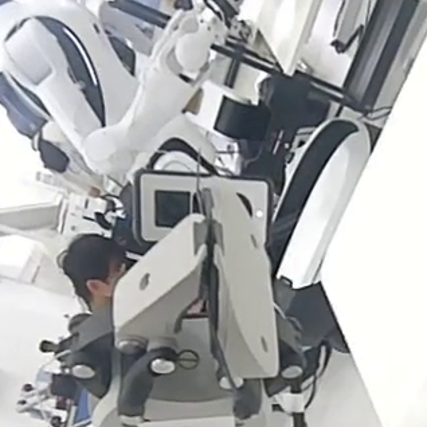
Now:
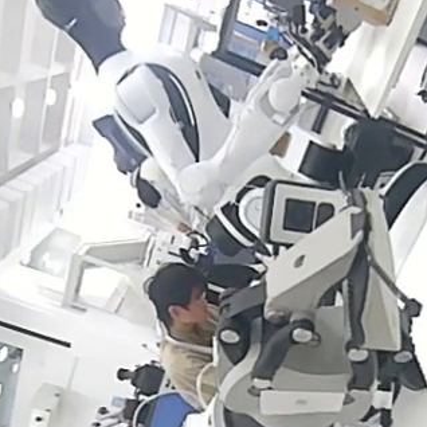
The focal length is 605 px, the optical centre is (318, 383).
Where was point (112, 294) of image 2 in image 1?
[26, 263]
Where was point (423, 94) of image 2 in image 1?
[336, 44]
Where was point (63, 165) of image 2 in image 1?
out of view
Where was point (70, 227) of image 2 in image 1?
out of view
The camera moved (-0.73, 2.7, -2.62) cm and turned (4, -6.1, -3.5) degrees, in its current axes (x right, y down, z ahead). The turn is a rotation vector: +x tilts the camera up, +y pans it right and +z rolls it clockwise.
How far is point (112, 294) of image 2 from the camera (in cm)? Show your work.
Same point in image 1: (26, 263)
Lens distortion: small
With the camera's turn undone = (26, 263) rotated by (-4, 6.1, 3.5) degrees = (111, 296)
Parallax in y = 296 - 294 = 2 px, too small to triangulate
Estimated depth ≈ 477.6 cm
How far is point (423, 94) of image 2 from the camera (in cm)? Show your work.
Same point in image 1: (336, 44)
Lens distortion: too large to triangulate
Estimated depth ≈ 261.3 cm
